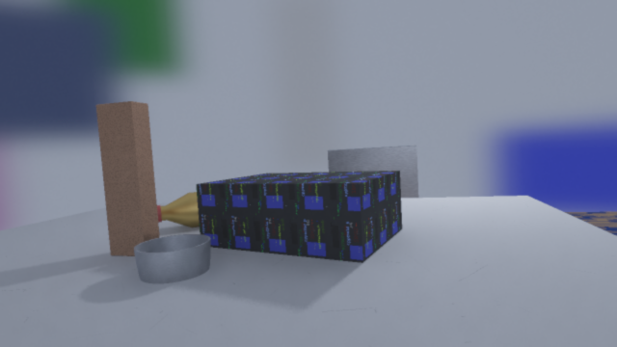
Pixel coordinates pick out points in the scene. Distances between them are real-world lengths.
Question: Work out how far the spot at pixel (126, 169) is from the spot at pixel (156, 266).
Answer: About 169 millimetres

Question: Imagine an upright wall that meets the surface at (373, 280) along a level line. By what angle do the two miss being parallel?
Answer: About 90°

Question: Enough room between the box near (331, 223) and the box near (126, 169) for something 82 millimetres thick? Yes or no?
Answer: No

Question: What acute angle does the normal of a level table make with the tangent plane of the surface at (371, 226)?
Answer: About 0°

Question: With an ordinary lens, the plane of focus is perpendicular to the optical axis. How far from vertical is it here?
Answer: About 4°

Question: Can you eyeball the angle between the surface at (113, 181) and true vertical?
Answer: About 0°

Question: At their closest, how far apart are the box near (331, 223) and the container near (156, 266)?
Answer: About 53 millimetres

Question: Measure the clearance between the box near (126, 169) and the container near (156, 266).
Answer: About 56 millimetres

